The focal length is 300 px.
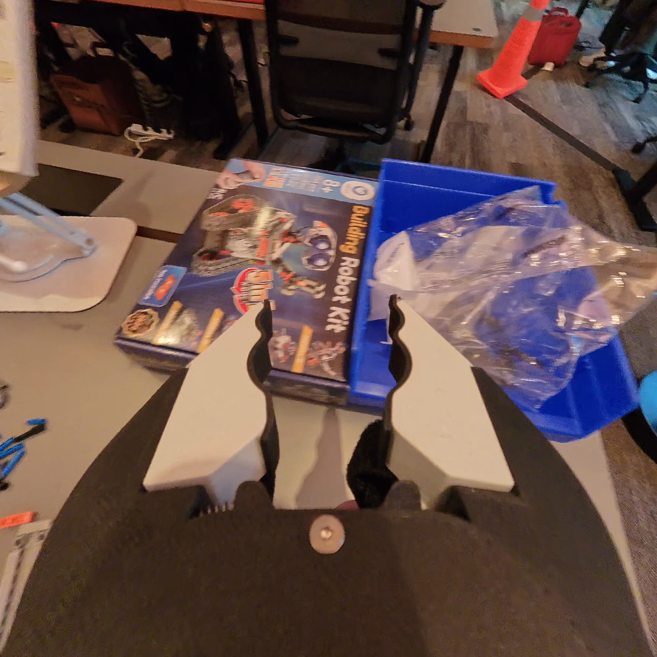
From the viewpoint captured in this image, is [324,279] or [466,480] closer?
[466,480]

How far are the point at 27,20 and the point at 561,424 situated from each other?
19.51 inches

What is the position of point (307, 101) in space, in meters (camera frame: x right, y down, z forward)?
(-0.080, -0.847, 1.106)

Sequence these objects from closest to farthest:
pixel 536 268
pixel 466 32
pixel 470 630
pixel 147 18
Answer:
pixel 470 630, pixel 536 268, pixel 466 32, pixel 147 18

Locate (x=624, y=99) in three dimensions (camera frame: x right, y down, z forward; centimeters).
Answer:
(246.4, -191.0, 245.1)

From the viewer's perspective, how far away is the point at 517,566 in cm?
4.6

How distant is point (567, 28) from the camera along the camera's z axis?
8.260ft

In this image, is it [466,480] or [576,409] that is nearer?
[466,480]

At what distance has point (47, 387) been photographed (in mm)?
309

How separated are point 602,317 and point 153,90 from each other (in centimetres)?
293.1

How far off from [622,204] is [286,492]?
238.7 cm

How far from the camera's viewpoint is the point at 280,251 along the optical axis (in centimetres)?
33.9

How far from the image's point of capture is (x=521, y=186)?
36.6 cm

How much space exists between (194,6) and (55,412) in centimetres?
161.7

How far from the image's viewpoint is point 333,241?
0.35 m

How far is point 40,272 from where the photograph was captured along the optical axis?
37.8 centimetres

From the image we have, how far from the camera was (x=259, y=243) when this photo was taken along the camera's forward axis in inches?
13.54

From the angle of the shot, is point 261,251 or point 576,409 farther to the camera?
point 261,251

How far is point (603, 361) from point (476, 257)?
5.66 inches

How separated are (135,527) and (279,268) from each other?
291 mm

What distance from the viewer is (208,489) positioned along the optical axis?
2.42 inches

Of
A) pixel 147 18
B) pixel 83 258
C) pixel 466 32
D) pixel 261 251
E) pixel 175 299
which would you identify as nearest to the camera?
pixel 175 299

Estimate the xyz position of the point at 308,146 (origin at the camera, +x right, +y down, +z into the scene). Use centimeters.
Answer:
(-13.2, -117.9, 191.2)
